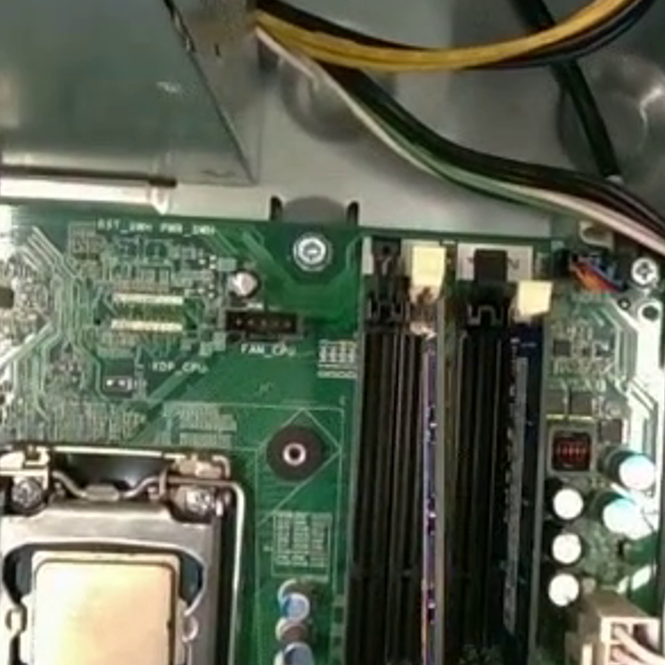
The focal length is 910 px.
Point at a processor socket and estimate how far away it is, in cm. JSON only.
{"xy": [103, 625], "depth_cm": 18.5}
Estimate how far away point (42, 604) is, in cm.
18.4
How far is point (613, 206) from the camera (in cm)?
19.2
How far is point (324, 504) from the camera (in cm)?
19.3
